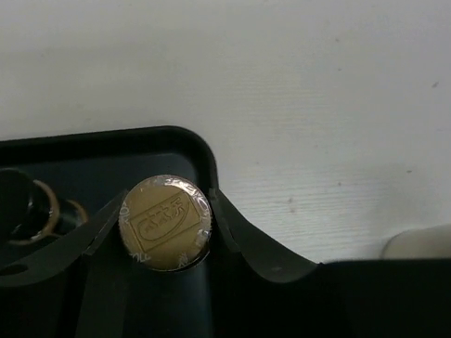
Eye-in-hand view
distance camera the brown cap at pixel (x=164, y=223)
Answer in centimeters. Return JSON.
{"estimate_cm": 10.3}
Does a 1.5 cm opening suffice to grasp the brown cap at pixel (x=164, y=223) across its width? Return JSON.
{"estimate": false}
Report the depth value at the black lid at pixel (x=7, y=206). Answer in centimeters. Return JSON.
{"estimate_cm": 19.9}
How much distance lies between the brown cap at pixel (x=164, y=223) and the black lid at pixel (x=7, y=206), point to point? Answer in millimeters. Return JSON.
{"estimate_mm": 132}
